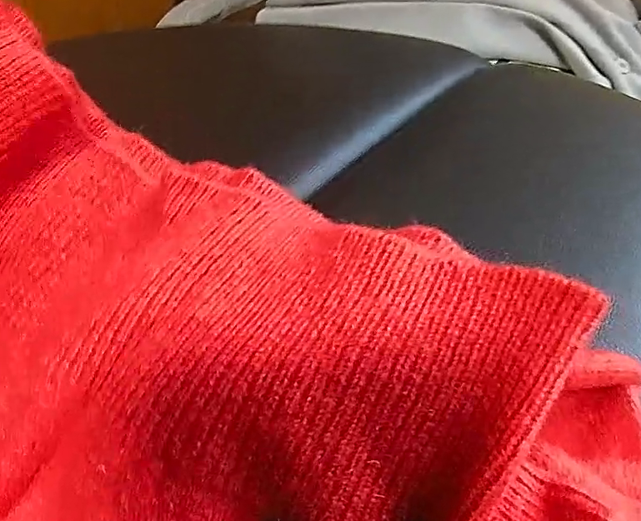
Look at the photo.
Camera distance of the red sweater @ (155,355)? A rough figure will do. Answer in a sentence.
In camera coordinates, the red sweater @ (155,355) has a depth of 125mm.
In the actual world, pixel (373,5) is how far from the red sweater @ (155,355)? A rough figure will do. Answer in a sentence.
The distance from pixel (373,5) to the red sweater @ (155,355) is 667mm.
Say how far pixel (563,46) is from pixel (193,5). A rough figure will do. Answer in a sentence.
As the crow flies, pixel (563,46) to pixel (193,5) is 532mm.
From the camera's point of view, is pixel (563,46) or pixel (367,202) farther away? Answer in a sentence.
Depth comparison of pixel (367,202) and pixel (563,46): the farther is pixel (563,46).
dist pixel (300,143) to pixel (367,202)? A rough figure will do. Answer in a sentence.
Measured in 3D, the distance from pixel (300,143) to pixel (367,202) is 75mm.
